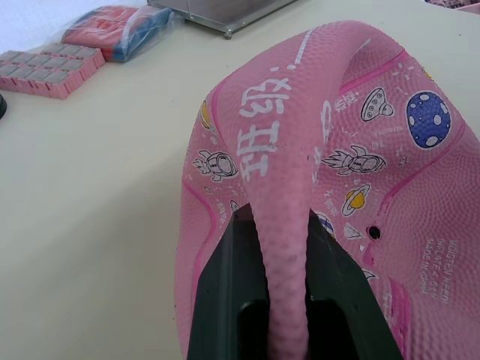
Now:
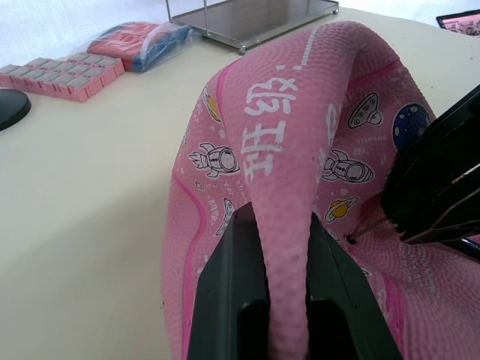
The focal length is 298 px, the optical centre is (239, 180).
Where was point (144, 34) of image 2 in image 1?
[122, 20]
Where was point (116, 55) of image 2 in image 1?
[95, 45]
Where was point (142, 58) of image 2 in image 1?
[124, 47]
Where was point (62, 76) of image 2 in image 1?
[38, 71]
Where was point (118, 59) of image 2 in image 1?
[97, 49]
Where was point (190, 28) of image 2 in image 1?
[171, 11]
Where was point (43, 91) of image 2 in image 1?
[19, 89]
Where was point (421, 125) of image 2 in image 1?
moved
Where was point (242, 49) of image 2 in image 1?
[228, 33]
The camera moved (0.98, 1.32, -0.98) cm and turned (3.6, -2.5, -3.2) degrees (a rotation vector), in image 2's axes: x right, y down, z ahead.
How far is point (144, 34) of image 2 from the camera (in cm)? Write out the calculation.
In image 1: (122, 20)
Lens distortion: small
Corrected for the turn = (122, 20) rotated by (-3.6, 2.5, 3.2) degrees = (148, 40)
Parallax in y = 40 - 34 = 6 px, too small to triangulate
Estimated depth ≈ 46.2 cm
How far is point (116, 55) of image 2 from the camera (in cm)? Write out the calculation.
In image 1: (95, 45)
Lens distortion: small
Corrected for the turn = (95, 45) rotated by (-3.6, 2.5, 3.2) degrees = (121, 62)
Parallax in y = 62 - 55 = 7 px, too small to triangulate
Estimated depth ≈ 42.5 cm
